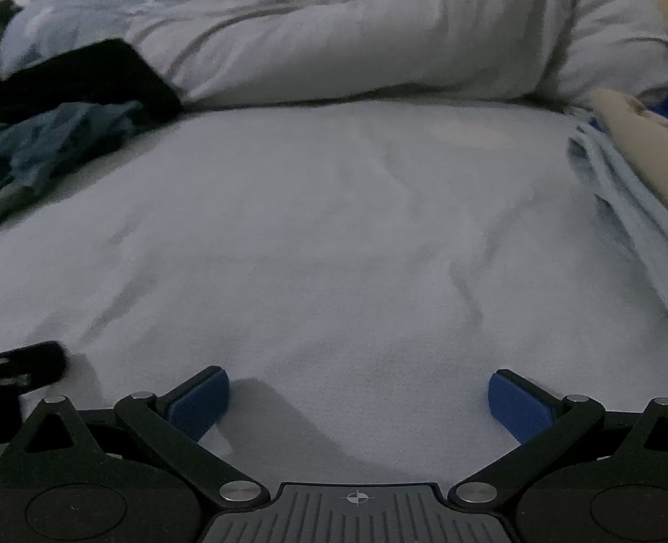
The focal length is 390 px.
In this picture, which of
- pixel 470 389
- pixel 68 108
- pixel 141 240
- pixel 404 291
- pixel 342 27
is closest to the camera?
pixel 470 389

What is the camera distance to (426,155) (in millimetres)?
350

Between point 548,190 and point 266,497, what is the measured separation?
0.32 m

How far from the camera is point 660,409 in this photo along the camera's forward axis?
0.210 ft

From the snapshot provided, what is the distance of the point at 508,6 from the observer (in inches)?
18.13

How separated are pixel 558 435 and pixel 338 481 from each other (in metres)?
0.07

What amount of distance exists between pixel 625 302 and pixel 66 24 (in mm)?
862

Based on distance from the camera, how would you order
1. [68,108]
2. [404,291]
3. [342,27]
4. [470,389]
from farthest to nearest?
[342,27] → [68,108] → [404,291] → [470,389]

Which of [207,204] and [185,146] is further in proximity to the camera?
[185,146]

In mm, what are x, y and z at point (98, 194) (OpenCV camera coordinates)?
(-199, -64, 290)

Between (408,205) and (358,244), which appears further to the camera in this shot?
(408,205)

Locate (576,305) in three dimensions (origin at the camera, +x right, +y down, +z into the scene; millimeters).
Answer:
(123, 17, 175)

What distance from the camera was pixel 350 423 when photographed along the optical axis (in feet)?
0.43

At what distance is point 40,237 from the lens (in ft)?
0.78

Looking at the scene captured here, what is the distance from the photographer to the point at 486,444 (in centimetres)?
12.0

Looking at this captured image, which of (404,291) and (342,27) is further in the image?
(342,27)

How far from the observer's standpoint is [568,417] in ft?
0.24

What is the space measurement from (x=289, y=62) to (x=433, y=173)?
0.28 meters

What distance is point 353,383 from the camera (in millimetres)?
145

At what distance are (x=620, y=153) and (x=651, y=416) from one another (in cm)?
23.6

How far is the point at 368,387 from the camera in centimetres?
14.3

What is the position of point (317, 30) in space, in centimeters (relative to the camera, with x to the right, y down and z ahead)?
(-2.6, -31.4, 45.4)

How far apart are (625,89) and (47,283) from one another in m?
0.79
